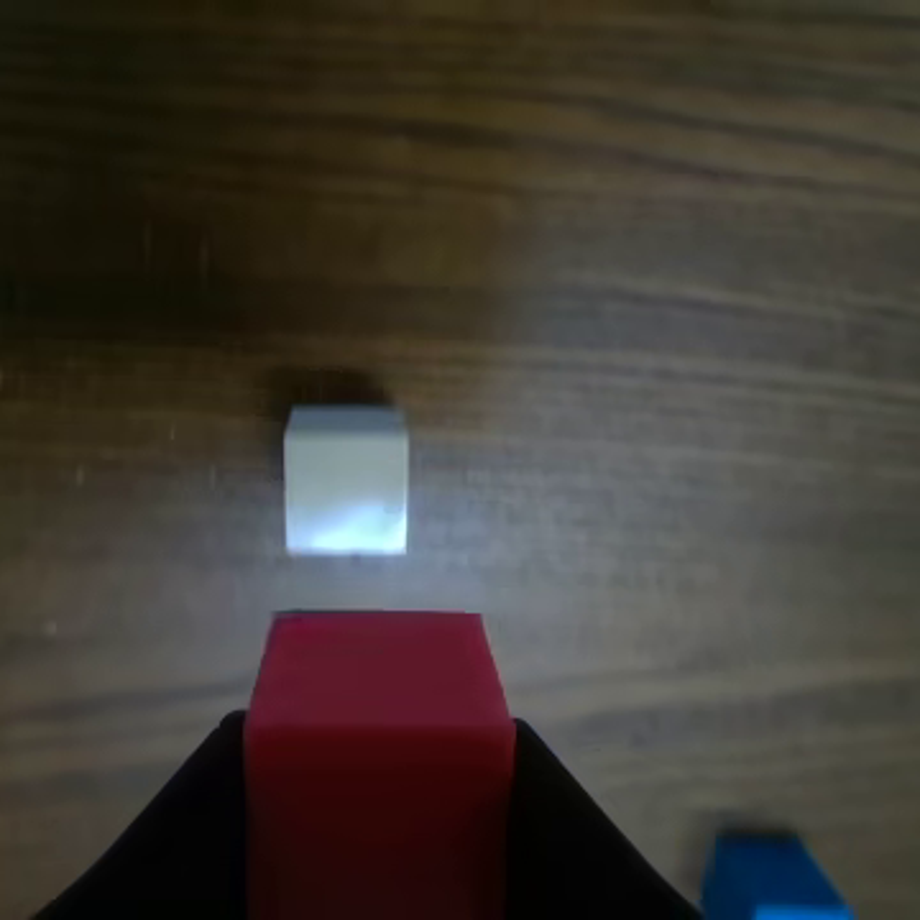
Query: Which is at less depth: the red cube @ (x=382, y=704) or the white cube @ (x=343, y=479)?
Options: the white cube | the red cube
Result: the red cube
Query: What's the minimum gripper opening that fits around the white cube @ (x=343, y=479)?
Options: 3.8 cm | 2.6 cm
Result: 2.6 cm
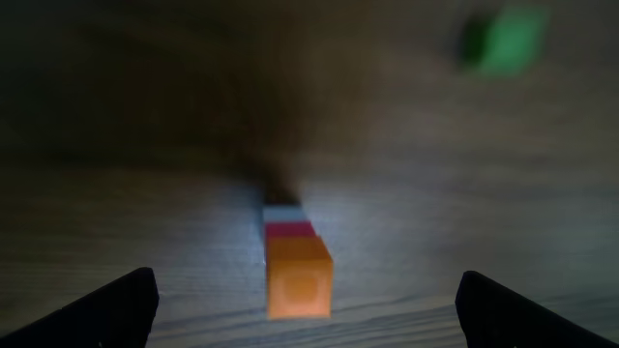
Query: Which is at less depth: the orange cube @ (x=297, y=278) or the green cube @ (x=503, y=39)?
Options: the orange cube | the green cube
Result: the orange cube
Query: What's the minimum gripper opening that fits around the orange cube @ (x=297, y=278)?
Options: 2.7 cm | 1.4 cm
Result: 2.7 cm
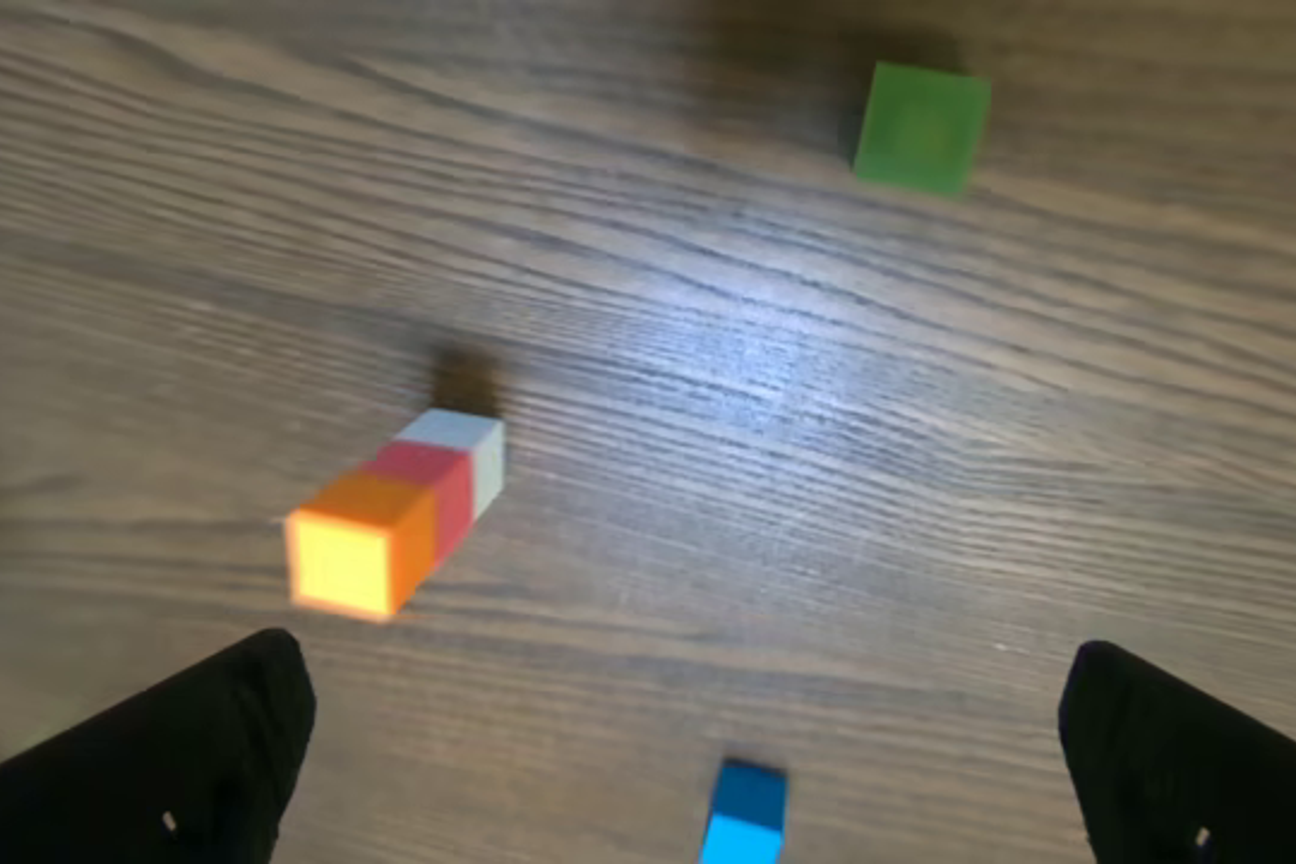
Query: What's the minimum gripper opening that fits around the small green cube?
Options: 2.8 cm | 1.8 cm
Result: 2.8 cm
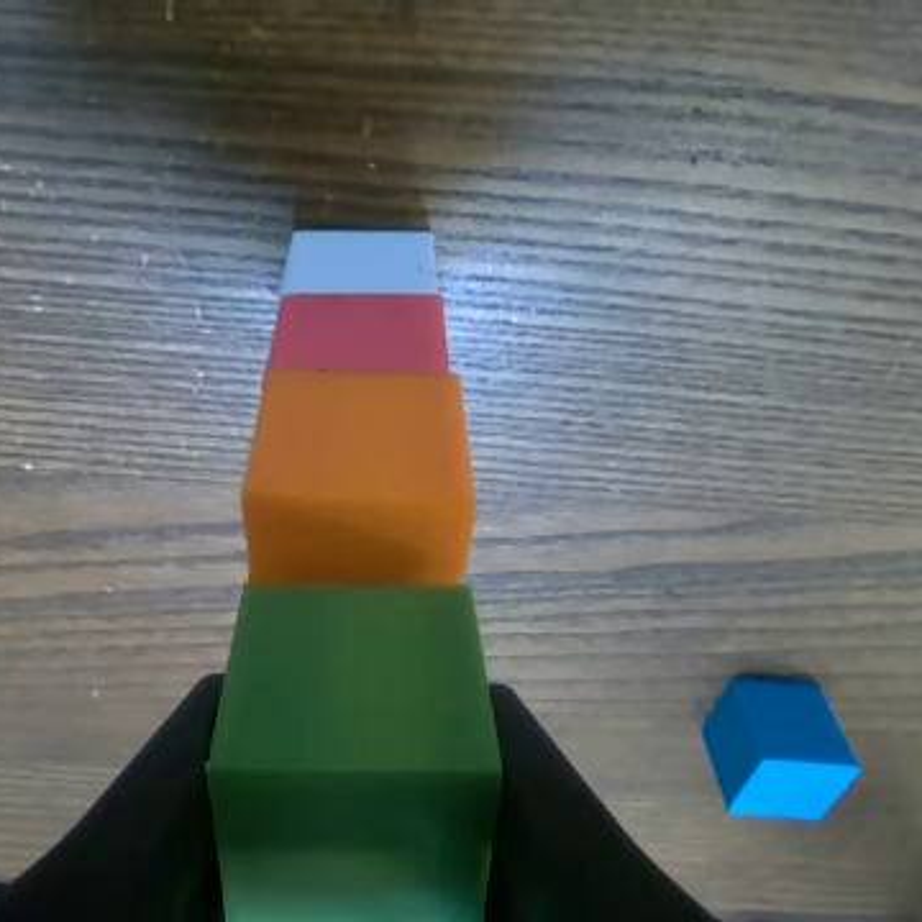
Query: What's the minimum gripper opening that fits around the small blue cube @ (x=779, y=746)?
Options: 2.0 cm | 3.4 cm | 5.8 cm
Result: 3.4 cm
